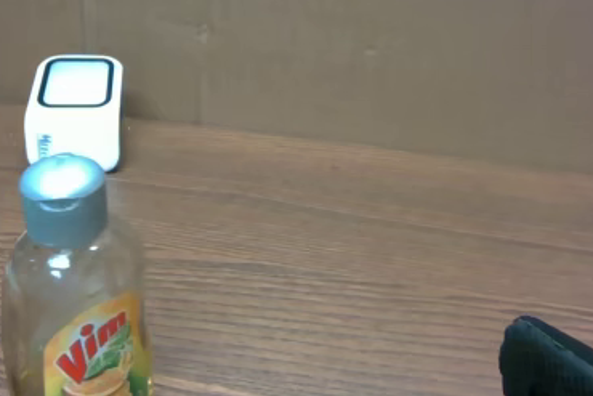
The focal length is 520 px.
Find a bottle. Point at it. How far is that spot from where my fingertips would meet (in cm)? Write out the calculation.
Where the fingertips would meet: at (252, 341), depth ≈ 9.5 cm
Bottle: at (74, 334), depth ≈ 20.4 cm
Ahead = object depth - fingertip depth = 20.4 - 9.5 = 10.9 cm
Right of the fingertips ≈ -7.0 cm
Down from the fingertips ≈ 3.8 cm
Total distance = √(ahead² + right² + down²) = √(10.9² + (-7.0)² + 3.8²) = 13.5 cm
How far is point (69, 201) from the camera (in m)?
0.189
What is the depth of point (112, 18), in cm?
62.3
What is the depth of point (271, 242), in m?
0.438
